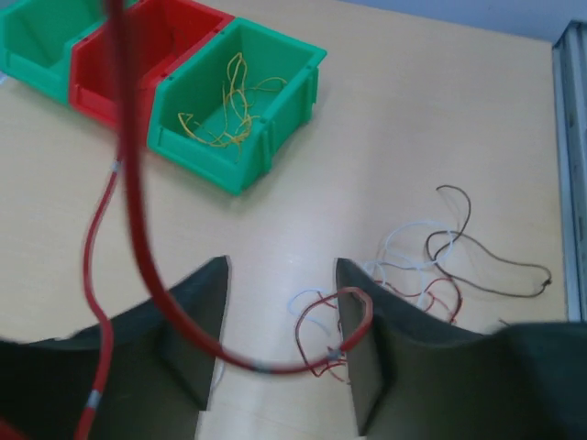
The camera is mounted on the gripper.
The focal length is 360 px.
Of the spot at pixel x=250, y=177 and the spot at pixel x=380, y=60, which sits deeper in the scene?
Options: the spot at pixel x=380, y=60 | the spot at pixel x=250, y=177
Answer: the spot at pixel x=380, y=60
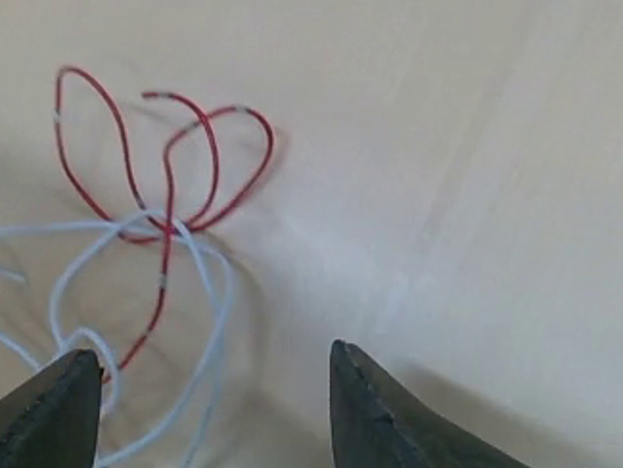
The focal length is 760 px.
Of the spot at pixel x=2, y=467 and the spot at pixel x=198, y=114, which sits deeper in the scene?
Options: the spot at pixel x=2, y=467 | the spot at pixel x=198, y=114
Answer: the spot at pixel x=198, y=114
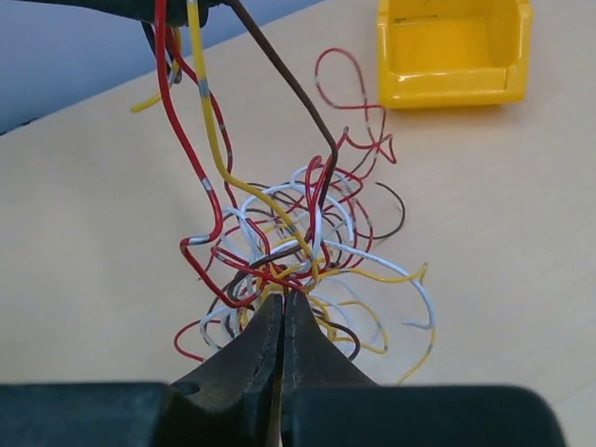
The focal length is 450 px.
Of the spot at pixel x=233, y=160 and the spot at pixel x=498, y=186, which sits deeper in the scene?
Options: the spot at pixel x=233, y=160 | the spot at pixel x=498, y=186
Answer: the spot at pixel x=233, y=160
